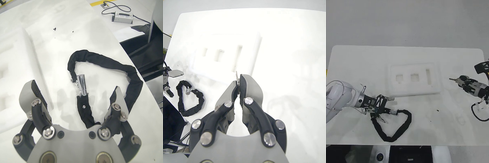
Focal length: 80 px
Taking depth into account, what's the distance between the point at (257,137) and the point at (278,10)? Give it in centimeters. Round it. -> The estimated distance from the point at (278,10) to the point at (257,137) is 39 cm.
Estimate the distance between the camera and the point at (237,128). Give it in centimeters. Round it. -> Along the camera's viewing axis, the point at (237,128) is 31 cm out.
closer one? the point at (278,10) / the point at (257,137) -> Of the point at (278,10) and the point at (257,137), the shallower in depth is the point at (257,137).
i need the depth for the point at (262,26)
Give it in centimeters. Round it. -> The camera is separated from the point at (262,26) by 31 cm.
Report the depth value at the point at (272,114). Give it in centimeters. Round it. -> From where the picture was taken, the point at (272,114) is about 27 cm away.
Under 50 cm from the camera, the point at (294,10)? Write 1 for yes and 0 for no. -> 1
